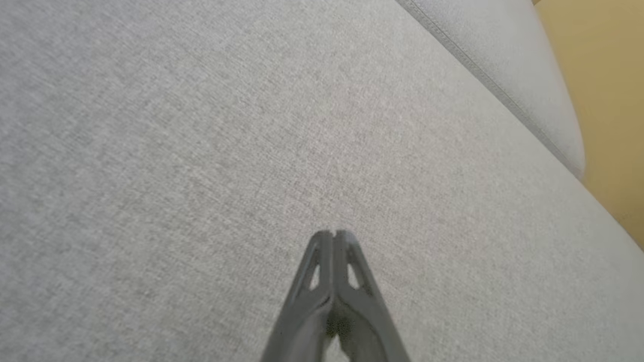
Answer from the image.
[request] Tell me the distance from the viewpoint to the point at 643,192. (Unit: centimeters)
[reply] 61 cm
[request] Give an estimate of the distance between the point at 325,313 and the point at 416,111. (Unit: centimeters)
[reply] 20 cm
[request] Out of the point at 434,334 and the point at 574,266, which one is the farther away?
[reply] the point at 574,266
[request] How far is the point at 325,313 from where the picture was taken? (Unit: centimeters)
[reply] 7 cm
